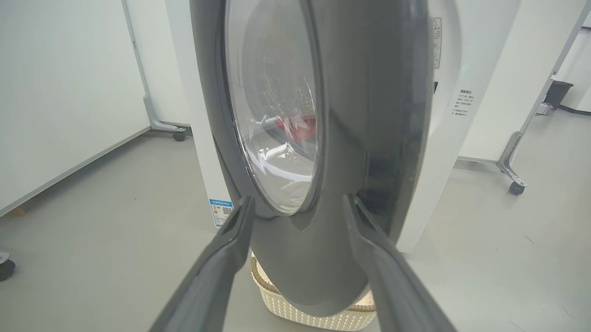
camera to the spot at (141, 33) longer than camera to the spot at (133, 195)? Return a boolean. true
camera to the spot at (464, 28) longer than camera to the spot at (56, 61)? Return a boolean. false
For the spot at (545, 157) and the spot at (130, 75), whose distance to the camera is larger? It's the spot at (545, 157).
